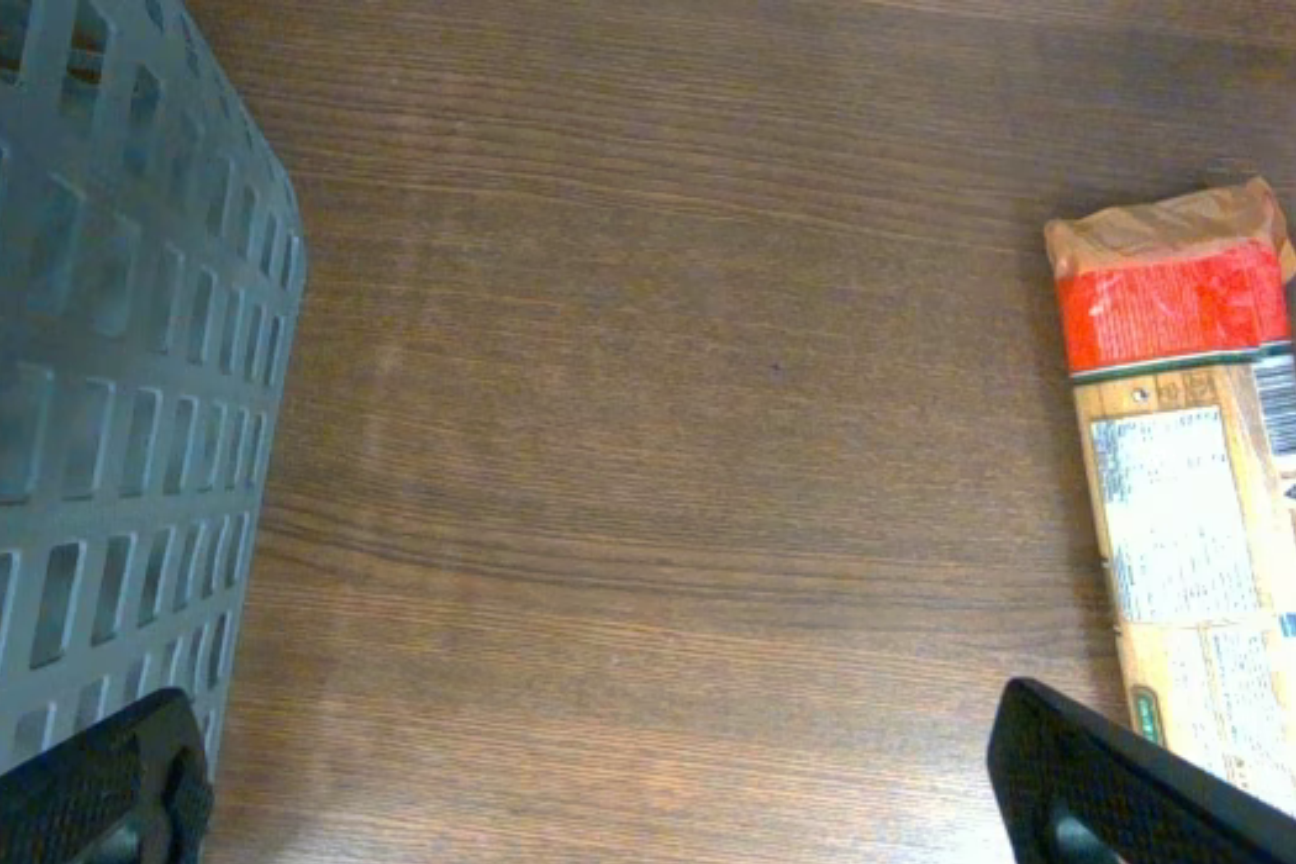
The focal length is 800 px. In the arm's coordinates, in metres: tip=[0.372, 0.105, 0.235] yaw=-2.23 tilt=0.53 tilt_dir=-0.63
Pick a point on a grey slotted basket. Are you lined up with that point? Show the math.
Grey slotted basket: pixel (60, 233)
Where the gripper would land: (608, 568)
Error right in the image: about -0.123 m
Error up in the image: about 0.085 m
Image right, in the arm's axes = (cos(yaw), sin(yaw)) = (cos(-2.23), sin(-2.23)) = (-0.612, -0.790)
Image up, in the arm's axes = (-sin(yaw), cos(yaw)) = (0.790, -0.612)
Move = error right * image right + error up * image up = -0.123 * (-0.612, -0.790) + 0.085 * (0.790, -0.612) = (0.142, 0.045) m
Goal = tip + move = (0.372, 0.105) + (0.142, 0.045) = (0.514, 0.150) m
Length of the move = sqrt(0.142^2 + 0.045^2) = 0.149 m
Lined up (within 0.02 m)? 0.149 >= 0.02, so no
